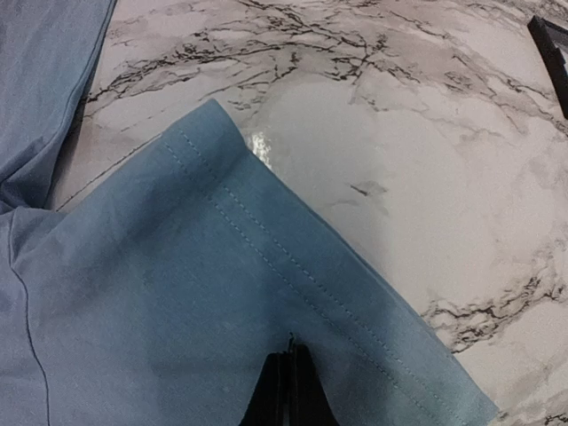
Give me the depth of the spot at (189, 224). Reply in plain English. Measured from the camera, the spot at (189, 224) is 4.1 inches away.
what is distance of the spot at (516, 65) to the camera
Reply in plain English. Looking through the camera, the spot at (516, 65) is about 4.6 inches away.
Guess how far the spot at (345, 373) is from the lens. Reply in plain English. The spot at (345, 373) has a depth from the camera of 3.6 inches.
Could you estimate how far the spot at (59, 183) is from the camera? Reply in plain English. From the lens, the spot at (59, 183) is about 4.4 inches away.
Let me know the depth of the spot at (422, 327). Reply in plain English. The camera sees the spot at (422, 327) at a depth of 3.7 inches.
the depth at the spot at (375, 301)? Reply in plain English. The camera sees the spot at (375, 301) at a depth of 3.8 inches.
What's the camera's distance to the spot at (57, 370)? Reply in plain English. The spot at (57, 370) sits 3.7 inches from the camera.
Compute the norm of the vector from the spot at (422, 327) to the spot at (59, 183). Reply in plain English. As the crow flies, the spot at (422, 327) to the spot at (59, 183) is 6.3 inches.
